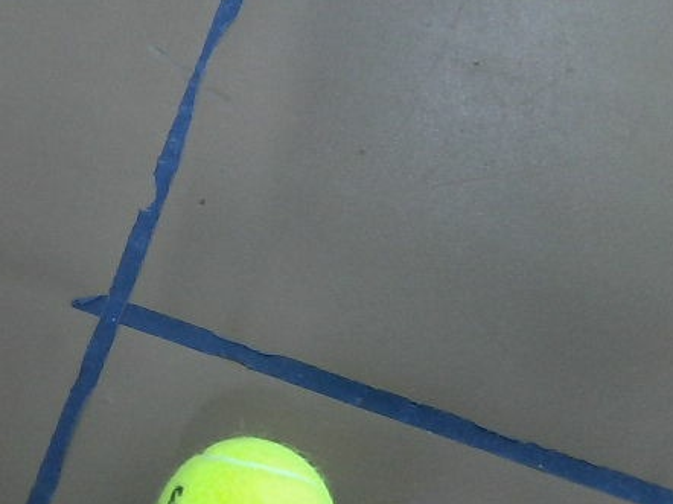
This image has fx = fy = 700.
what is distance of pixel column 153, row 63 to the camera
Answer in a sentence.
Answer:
Relative to the camera, pixel column 153, row 63 sits at a depth of 32.1 centimetres.
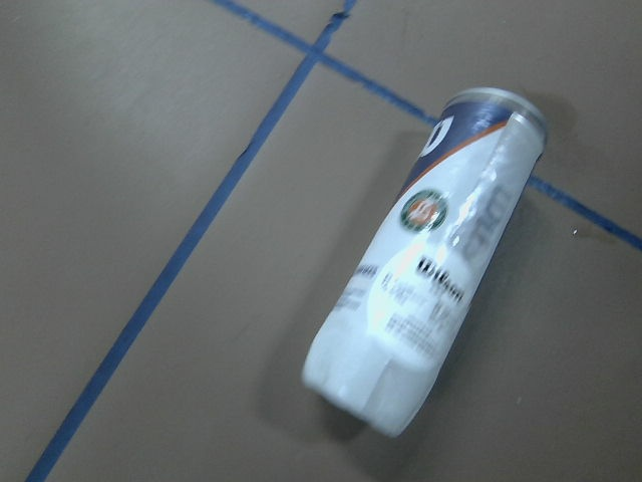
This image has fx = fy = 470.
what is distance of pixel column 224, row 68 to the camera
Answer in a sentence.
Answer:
Relative to the camera, pixel column 224, row 68 sits at a depth of 36.2 centimetres.
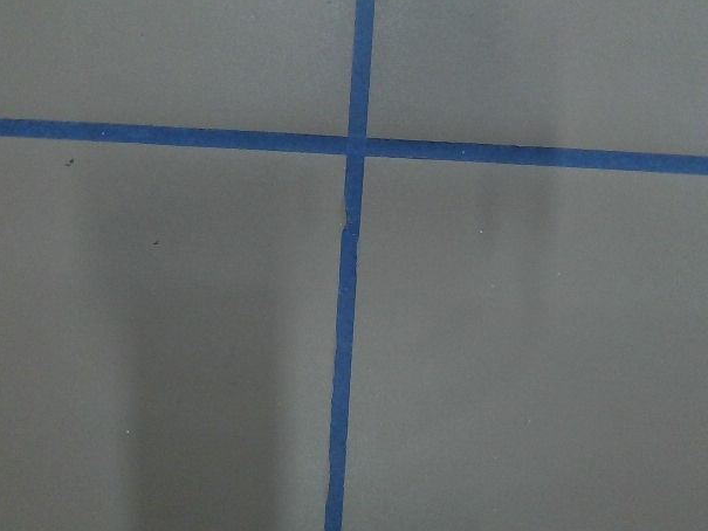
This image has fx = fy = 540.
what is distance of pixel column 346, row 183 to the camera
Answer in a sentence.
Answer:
Relative to the camera, pixel column 346, row 183 sits at a depth of 29.9 centimetres.
